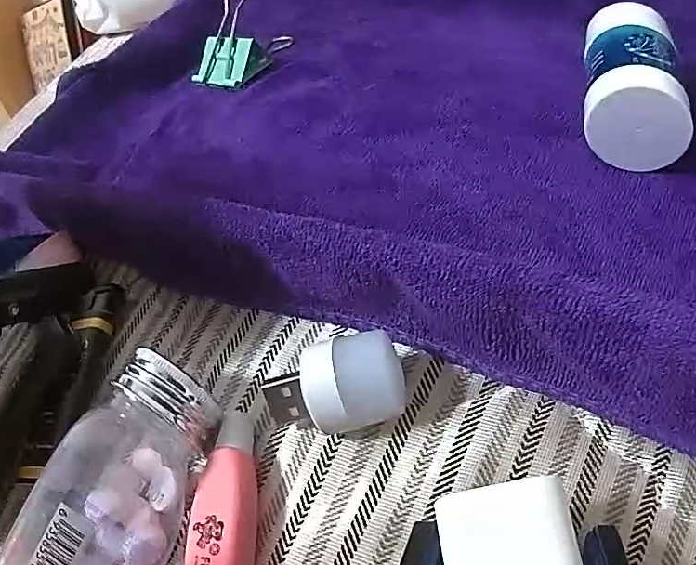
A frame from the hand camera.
From the viewpoint of this photo, the spot at pixel [308, 270] is 0.148m away.
Of the spot at pixel [265, 58] and the spot at pixel [533, 401], the one nearer the lens is the spot at pixel [533, 401].
The spot at pixel [267, 318] lies at roughly 0.178m from the camera.
Looking through the camera, the spot at pixel [536, 392] is about 0.136m away.
The z-distance from the camera to the spot at pixel [413, 347] is 0.153m.
